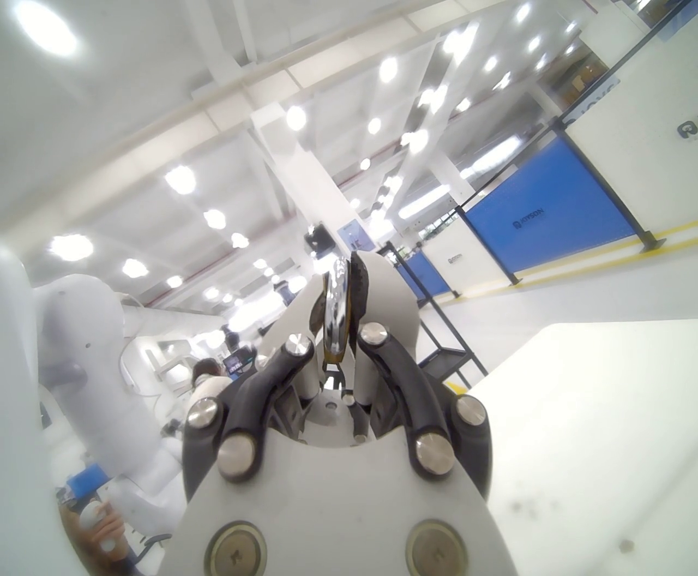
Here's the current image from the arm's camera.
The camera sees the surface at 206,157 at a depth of 4.27 m.
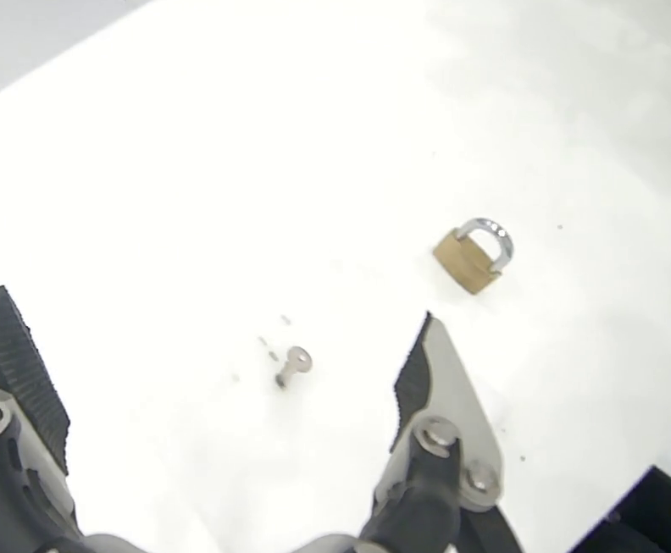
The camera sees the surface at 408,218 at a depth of 0.35 m.
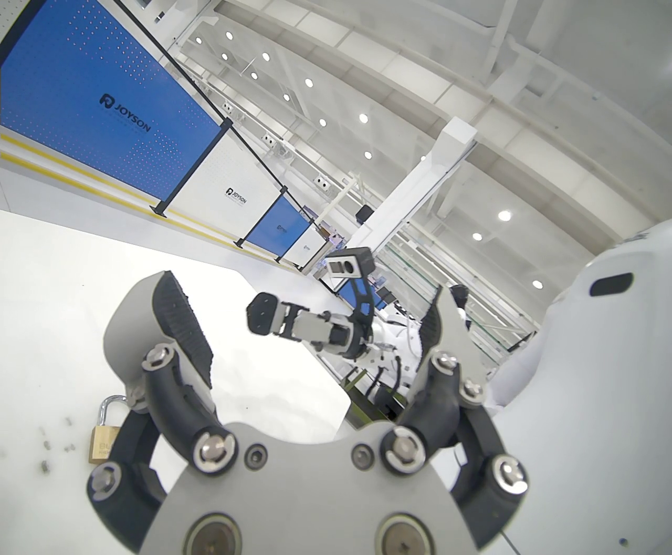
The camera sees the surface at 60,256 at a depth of 0.36 m.
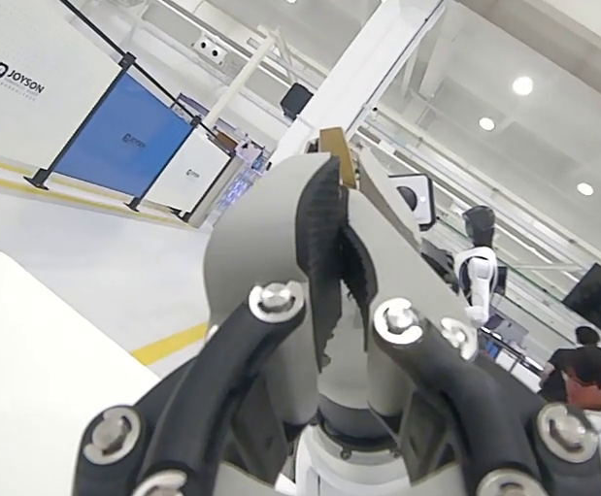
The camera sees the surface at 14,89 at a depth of 2.75 m.
